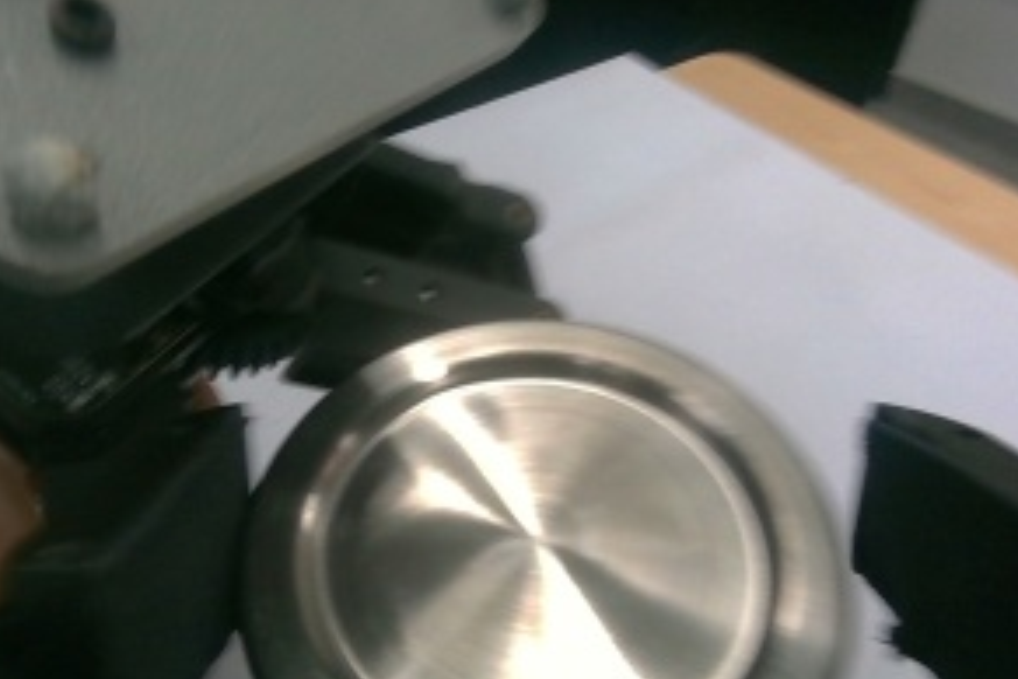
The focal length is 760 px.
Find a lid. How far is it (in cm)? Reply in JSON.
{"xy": [540, 561], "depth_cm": 7.4}
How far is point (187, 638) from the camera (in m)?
0.079
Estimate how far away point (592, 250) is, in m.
0.399
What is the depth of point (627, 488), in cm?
7.9
